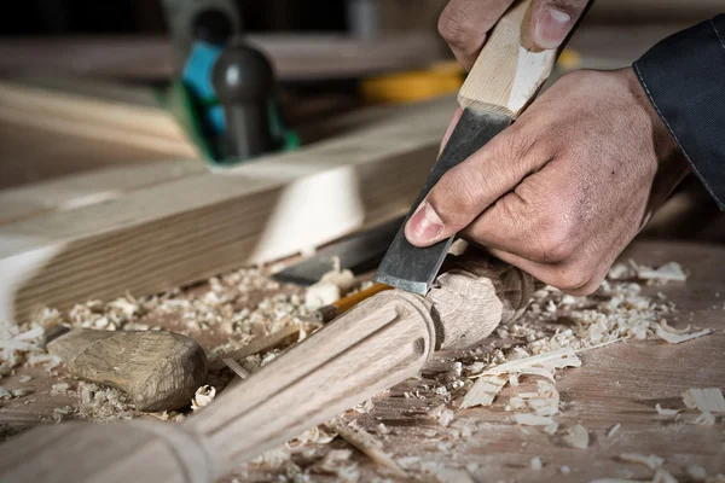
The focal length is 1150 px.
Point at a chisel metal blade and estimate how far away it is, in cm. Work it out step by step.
Pixel: (429, 259)
Endpoints: (398, 287), (487, 111)
Size in the image = √((487 − 398)² + (287 − 111)²) = 197 px
Real size ≈ 8.5 cm
Depth = focal length × real size ÷ size in the image = 1150 × 8.5 ÷ 197 = 49.6 cm
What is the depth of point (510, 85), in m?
0.501
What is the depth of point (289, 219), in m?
0.657
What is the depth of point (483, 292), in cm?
50.7
